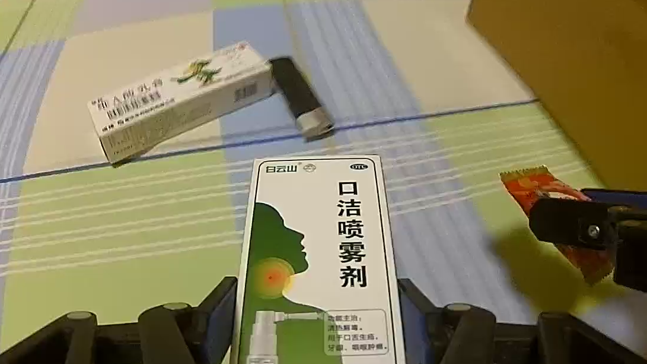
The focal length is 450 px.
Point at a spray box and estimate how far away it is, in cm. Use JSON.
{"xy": [318, 323], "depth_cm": 13.5}
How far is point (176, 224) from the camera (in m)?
0.247
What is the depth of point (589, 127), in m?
0.286
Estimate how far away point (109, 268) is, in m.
0.225
